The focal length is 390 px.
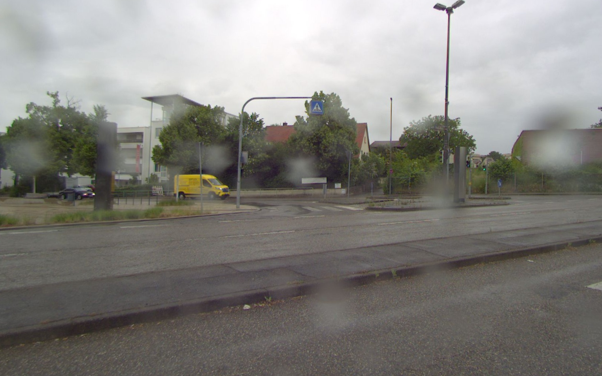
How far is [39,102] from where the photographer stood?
54497 mm

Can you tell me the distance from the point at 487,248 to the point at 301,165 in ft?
128

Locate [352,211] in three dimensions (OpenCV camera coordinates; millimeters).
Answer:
(2018, 866, 15564)

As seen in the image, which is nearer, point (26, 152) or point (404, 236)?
point (404, 236)

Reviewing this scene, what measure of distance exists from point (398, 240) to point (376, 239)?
90cm

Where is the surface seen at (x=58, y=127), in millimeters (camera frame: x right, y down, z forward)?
(-35428, -8478, 55378)

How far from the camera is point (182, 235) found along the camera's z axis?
913cm

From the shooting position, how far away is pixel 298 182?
152 ft

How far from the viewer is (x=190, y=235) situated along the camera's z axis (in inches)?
351

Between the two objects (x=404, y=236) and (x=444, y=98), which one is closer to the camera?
(x=404, y=236)

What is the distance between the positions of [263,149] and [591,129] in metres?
59.3

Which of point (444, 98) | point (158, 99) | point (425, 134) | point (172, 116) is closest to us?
point (444, 98)

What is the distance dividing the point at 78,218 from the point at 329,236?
326 inches

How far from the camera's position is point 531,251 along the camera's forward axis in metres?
7.63

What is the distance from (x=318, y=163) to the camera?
4304 cm

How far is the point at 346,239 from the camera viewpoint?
8590mm

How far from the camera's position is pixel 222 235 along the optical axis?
911 centimetres

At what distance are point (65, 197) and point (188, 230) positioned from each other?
25178 mm

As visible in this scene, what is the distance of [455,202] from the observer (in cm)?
1978

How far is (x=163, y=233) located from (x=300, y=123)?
3477cm

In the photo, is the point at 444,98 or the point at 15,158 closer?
the point at 444,98

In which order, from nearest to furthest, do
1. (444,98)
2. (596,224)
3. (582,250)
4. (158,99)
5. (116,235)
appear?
1. (582,250)
2. (116,235)
3. (596,224)
4. (444,98)
5. (158,99)

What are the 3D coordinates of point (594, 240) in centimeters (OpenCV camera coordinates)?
(658, 112, 900)
